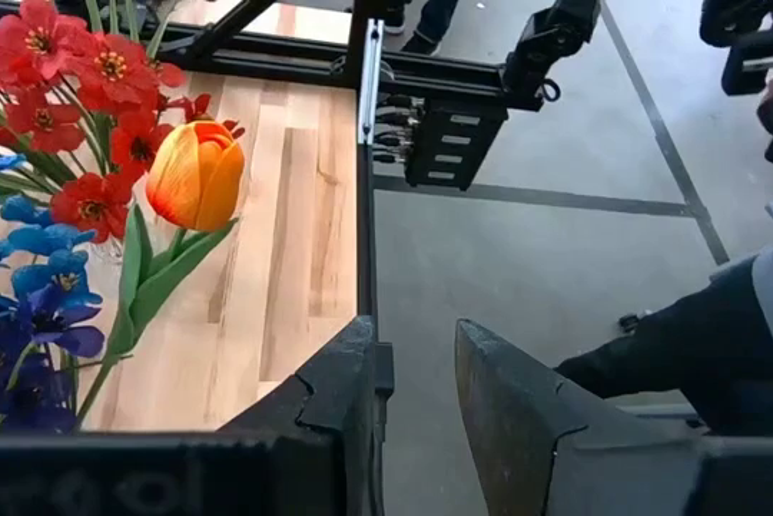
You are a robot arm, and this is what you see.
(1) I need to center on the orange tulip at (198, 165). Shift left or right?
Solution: Looks like left.
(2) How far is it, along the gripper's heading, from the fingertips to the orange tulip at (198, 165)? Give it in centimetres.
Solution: The orange tulip at (198, 165) is 7.6 cm ahead.
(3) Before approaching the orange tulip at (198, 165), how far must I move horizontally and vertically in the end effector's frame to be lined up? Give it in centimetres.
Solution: It's 7.7 cm left and 3.0 cm up in the gripper's frame.
